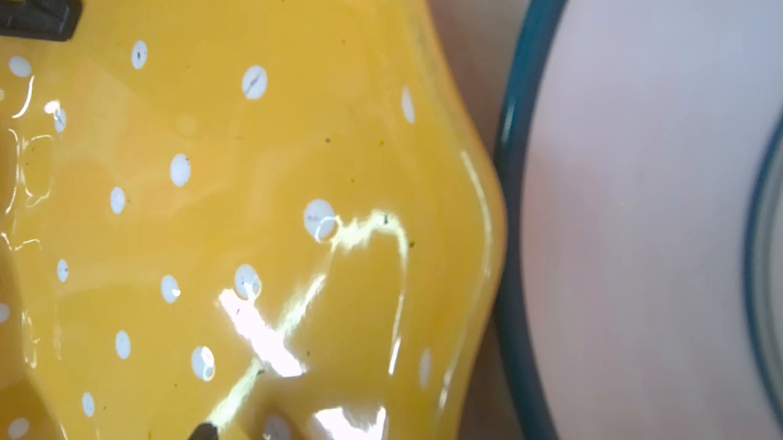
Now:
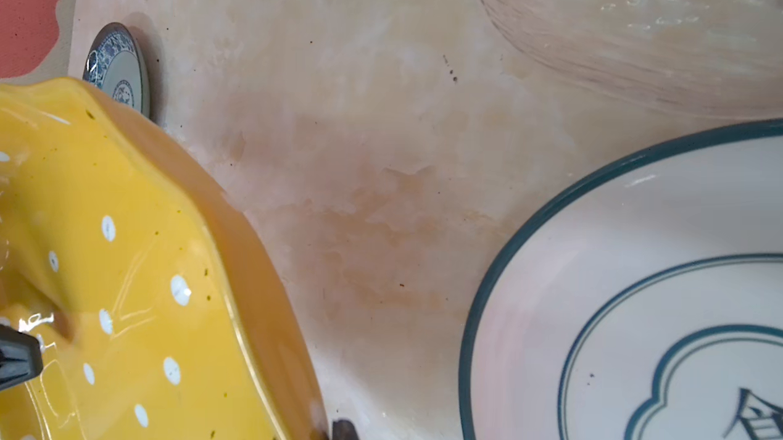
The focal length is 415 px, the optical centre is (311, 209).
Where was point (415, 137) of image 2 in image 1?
out of view
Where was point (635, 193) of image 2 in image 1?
out of view
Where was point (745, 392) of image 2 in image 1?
out of view
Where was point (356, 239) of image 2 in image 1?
out of view
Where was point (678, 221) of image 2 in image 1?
out of view
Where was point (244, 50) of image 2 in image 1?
out of view
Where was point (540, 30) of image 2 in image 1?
out of view
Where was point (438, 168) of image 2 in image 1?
out of view
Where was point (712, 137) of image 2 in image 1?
out of view
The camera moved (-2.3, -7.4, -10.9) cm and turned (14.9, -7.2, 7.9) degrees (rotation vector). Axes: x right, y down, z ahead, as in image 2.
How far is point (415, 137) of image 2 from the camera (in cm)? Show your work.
Same point in image 1: out of view, so can't triangulate
Depth by eye ≈ 20.4 cm
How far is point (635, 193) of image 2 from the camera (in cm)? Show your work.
Same point in image 1: out of view, so can't triangulate
Depth by eye ≈ 13.6 cm
